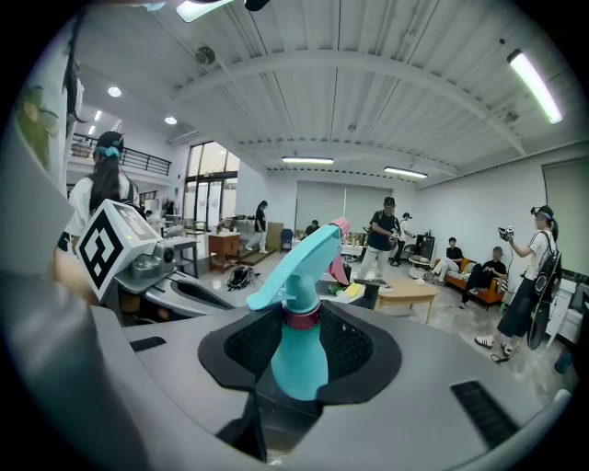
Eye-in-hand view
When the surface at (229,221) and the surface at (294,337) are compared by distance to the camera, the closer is the surface at (294,337).
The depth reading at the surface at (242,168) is 4.55 m.
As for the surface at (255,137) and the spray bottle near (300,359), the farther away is the surface at (255,137).
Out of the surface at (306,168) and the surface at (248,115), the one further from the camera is the surface at (306,168).
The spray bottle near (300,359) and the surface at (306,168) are 4.76 m apart.
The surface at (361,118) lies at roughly 1.74 m from the camera.
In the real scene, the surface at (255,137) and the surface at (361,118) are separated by 2.14 m, point to point.
